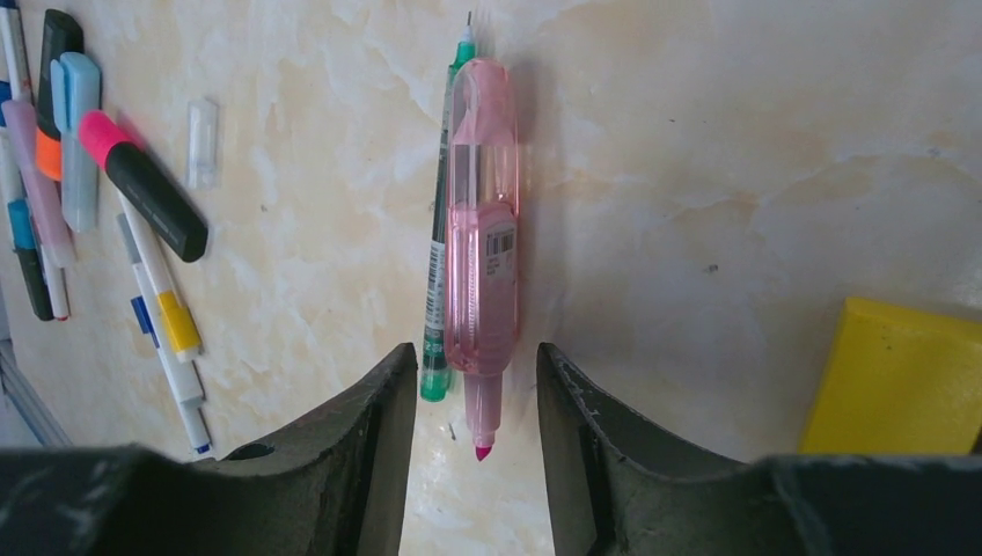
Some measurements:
For a two-finger grasp, how wide is the pink pen at pixel [482, 185]?
Options: 3.7 centimetres | 7.0 centimetres | 1.9 centimetres | 13.3 centimetres
1.9 centimetres
So how far away from us is the blue pen cap at pixel [19, 213] in this picture?
Options: 86.8 centimetres | 39.1 centimetres | 58.3 centimetres
39.1 centimetres
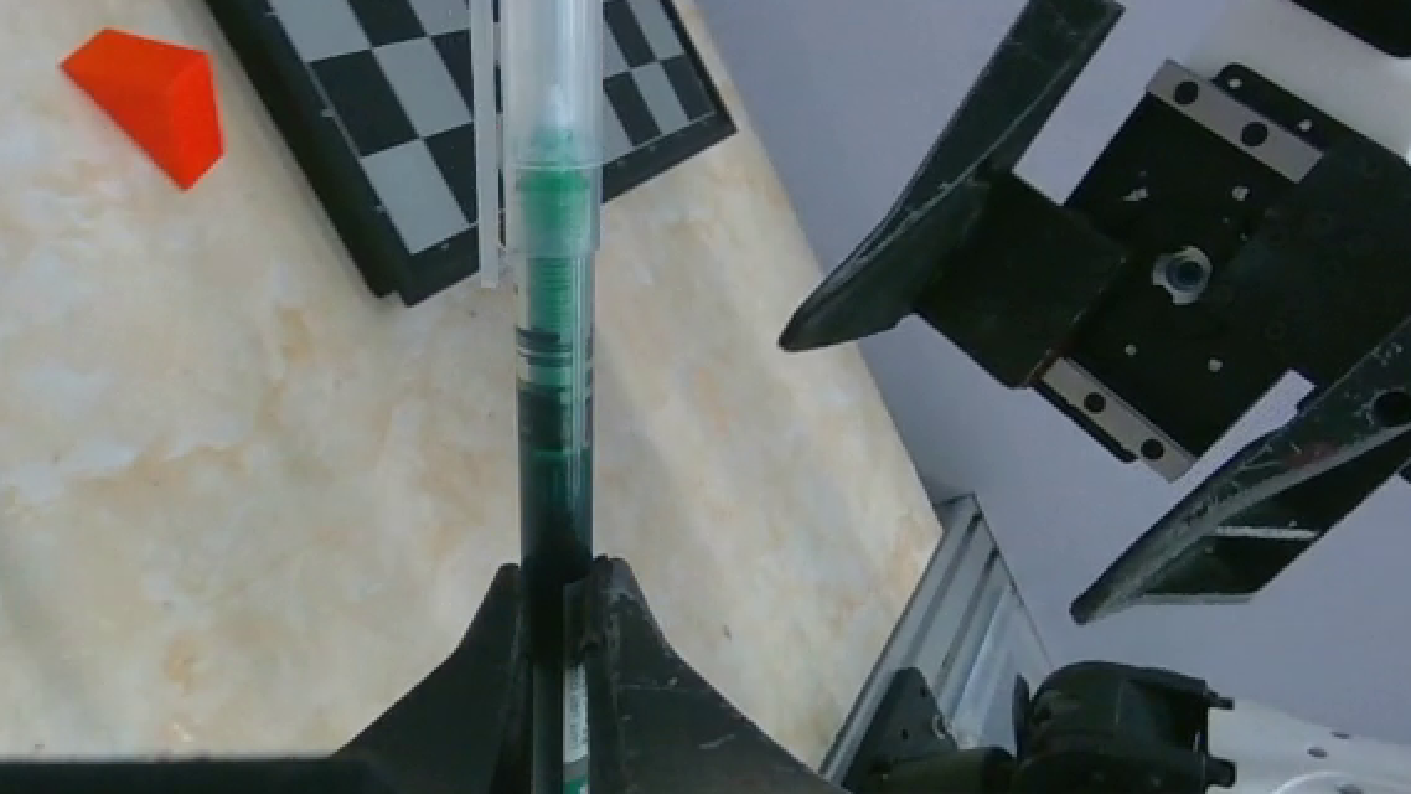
For a two-finger grasp, how wide is the red block?
Options: 6.6 centimetres | 3.1 centimetres
3.1 centimetres
So how far away from us is the red block in this picture?
Options: 30.9 centimetres | 51.4 centimetres
30.9 centimetres
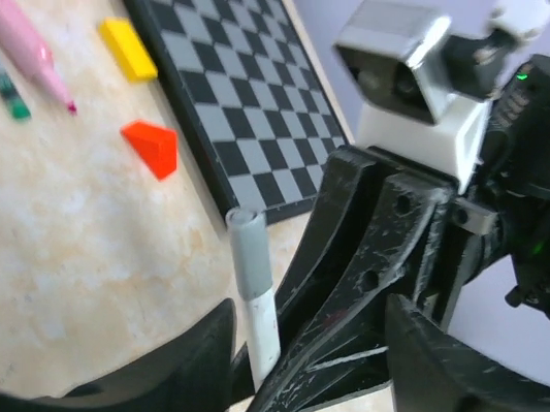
For a two-finger grasp, how wide is the orange-red block?
Options: 3.1 centimetres | 1.5 centimetres | 0.7 centimetres | 6.6 centimetres
3.1 centimetres
So how far away from us is the pink pen in this picture?
Options: 19.0 centimetres | 27.3 centimetres | 39.2 centimetres | 13.2 centimetres
27.3 centimetres
